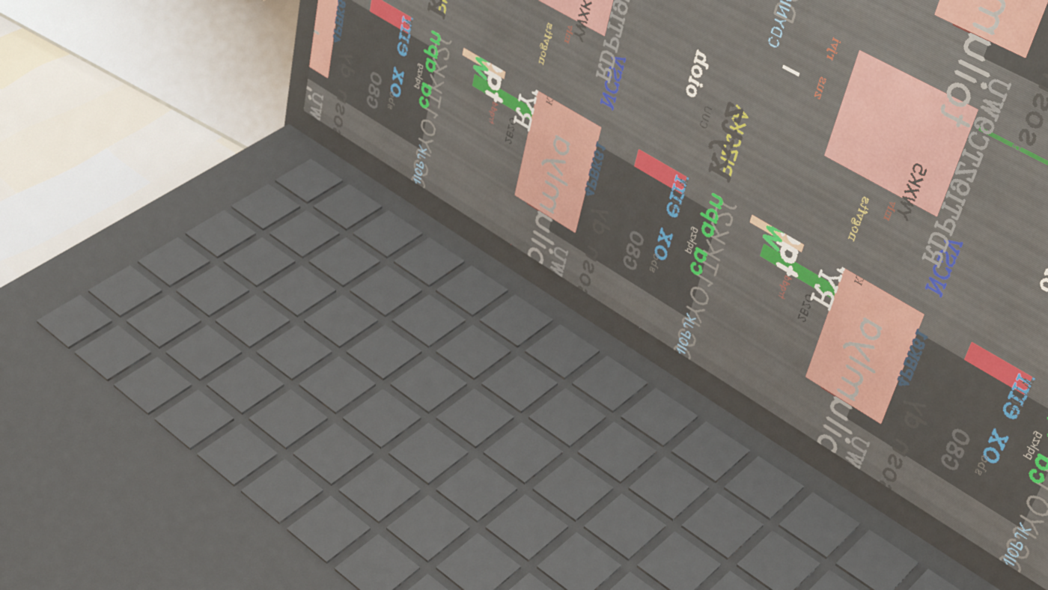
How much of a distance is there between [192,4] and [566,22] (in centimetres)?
22.6

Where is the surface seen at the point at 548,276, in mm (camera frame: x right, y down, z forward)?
(8, -6, 516)

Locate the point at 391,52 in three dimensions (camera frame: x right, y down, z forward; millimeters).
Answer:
(-43, -78, 531)

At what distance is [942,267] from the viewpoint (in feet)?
1.384

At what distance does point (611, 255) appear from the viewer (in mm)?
496

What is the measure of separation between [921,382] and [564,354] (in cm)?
11.2

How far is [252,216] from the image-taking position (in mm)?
539

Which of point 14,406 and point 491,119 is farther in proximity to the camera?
point 491,119

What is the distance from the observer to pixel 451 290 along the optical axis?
1.697 feet

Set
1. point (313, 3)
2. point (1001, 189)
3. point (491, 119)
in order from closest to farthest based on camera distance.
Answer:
point (1001, 189), point (491, 119), point (313, 3)

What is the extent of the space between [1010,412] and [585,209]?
0.462 feet

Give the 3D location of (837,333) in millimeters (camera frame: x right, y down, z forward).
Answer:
(85, 10, 450)

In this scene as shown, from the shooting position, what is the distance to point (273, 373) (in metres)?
0.490

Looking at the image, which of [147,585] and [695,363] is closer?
[147,585]

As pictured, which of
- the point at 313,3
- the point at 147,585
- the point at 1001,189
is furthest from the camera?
the point at 313,3

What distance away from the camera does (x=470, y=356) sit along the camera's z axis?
0.496 metres

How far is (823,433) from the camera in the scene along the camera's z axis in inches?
18.26

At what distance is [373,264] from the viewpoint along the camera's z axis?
52.4cm

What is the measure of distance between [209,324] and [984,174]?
0.768 feet

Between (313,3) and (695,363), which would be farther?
(313,3)

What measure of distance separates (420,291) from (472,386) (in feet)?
0.142

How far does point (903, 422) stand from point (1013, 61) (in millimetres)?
105

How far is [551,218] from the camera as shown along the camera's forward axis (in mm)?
507
